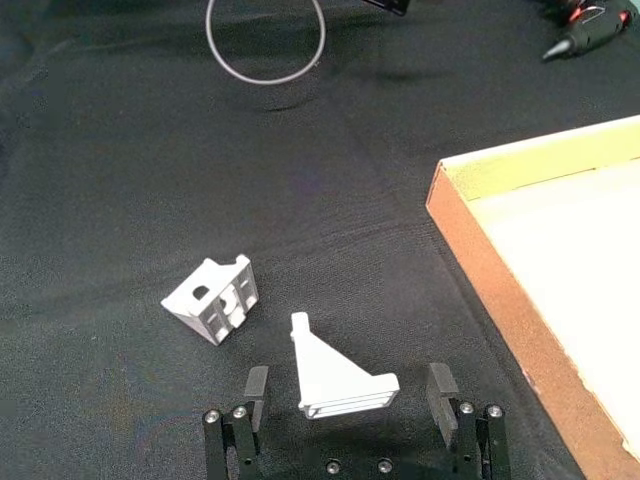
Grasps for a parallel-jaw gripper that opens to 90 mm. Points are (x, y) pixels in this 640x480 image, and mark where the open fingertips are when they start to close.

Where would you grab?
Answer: [[266, 354], [415, 384]]

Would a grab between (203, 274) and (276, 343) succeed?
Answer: Yes

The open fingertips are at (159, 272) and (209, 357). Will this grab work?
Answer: No

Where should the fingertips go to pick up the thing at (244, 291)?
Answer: [[192, 363], [265, 268]]

